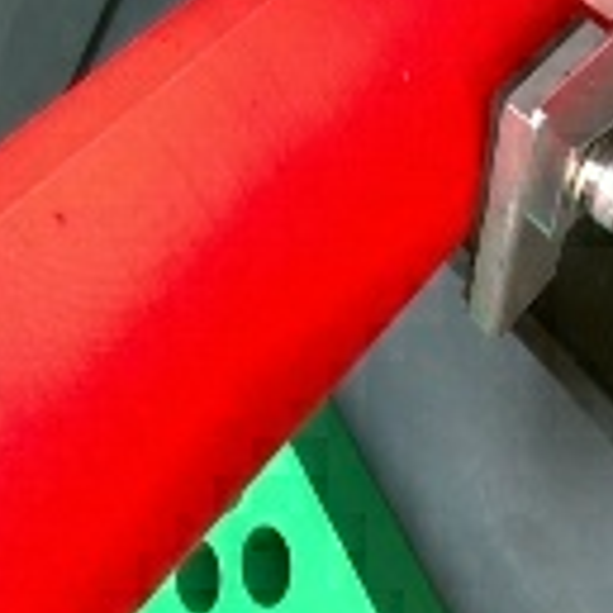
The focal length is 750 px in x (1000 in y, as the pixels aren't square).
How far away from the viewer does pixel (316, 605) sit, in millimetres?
258 millimetres
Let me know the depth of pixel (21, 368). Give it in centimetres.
8.9 centimetres
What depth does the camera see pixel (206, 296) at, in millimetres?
98 millimetres
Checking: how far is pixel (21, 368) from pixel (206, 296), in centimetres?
2.3 centimetres
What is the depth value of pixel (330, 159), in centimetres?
10.6 centimetres
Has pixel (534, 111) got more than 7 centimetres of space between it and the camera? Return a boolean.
true
